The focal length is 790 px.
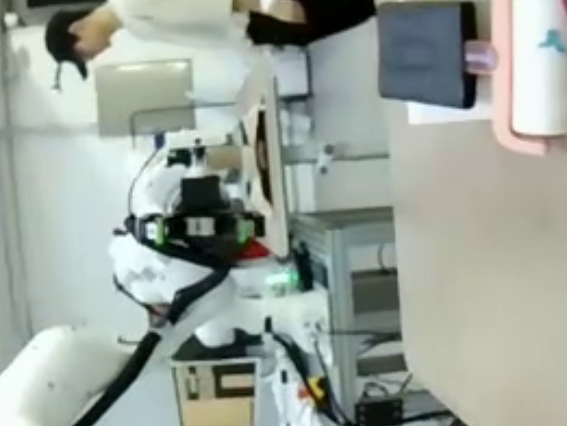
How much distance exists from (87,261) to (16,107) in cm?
121.0

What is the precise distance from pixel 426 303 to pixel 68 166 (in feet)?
15.658

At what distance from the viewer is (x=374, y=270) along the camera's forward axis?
2388 mm

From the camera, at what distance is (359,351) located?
7.571 ft

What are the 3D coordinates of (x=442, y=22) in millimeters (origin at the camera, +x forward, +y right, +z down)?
(608, 126, -151)

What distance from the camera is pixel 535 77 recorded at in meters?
0.537

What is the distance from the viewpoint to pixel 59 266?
17.663 ft

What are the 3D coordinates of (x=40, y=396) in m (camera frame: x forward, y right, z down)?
(0.920, -0.297, 0.223)

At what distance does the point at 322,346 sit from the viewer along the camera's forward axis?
7.670ft

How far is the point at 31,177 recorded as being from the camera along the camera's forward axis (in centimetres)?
536.4

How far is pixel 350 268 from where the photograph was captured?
2313mm

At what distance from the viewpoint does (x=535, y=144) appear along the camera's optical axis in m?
0.586

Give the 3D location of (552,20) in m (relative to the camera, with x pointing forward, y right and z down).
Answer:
(0.525, 0.189, -0.136)

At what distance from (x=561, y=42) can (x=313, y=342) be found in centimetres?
186.7

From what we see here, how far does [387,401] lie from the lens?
2.332 meters
